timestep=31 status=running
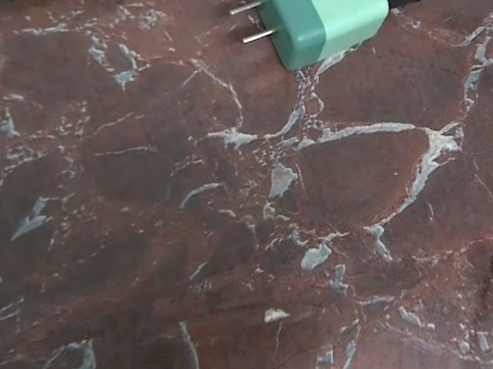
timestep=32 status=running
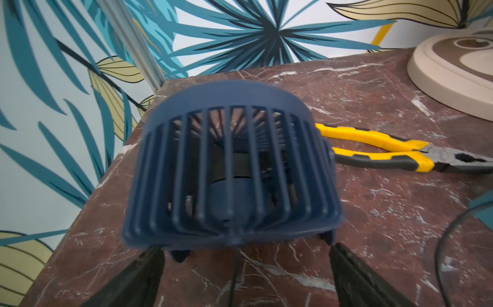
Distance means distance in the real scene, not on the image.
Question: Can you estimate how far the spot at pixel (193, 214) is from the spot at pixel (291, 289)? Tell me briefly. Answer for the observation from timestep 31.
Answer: Best guess: 4.7 cm.

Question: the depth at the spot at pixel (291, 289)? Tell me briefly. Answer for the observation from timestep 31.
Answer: The depth is 18.4 cm.

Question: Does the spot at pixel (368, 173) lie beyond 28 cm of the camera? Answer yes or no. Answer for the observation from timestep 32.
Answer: no

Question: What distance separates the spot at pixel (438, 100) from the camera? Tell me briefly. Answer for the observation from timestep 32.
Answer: Around 23.9 cm.

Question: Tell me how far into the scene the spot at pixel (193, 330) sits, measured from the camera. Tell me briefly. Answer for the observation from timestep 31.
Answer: 18.1 cm, roughly.

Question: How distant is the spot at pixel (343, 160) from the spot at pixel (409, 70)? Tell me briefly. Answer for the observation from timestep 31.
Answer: Estimated: 5.2 cm.

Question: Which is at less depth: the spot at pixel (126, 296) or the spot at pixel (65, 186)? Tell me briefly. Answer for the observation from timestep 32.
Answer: The spot at pixel (126, 296) is nearer the lens.

